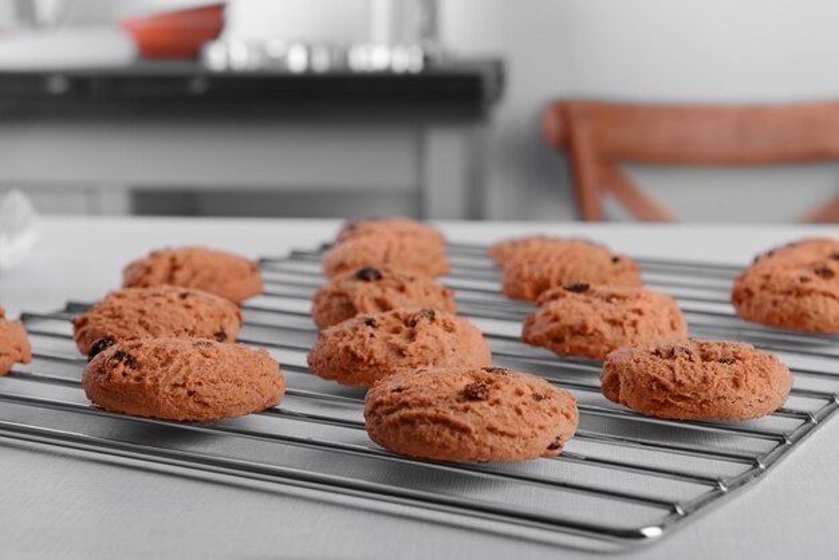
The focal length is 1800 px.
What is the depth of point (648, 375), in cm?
57.2
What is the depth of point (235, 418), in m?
0.572
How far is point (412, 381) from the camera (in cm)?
55.9
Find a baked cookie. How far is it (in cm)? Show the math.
Pixel: (469, 415)
Endpoints: (365, 410), (576, 418)
Size in the image = √((576 − 365)² + (418 − 410)²) = 211 px
Real size ≈ 6.4 cm
Distance from the camera = focal length × real size / size in the image = 1800 × 6.4 / 211 = 54.6 cm
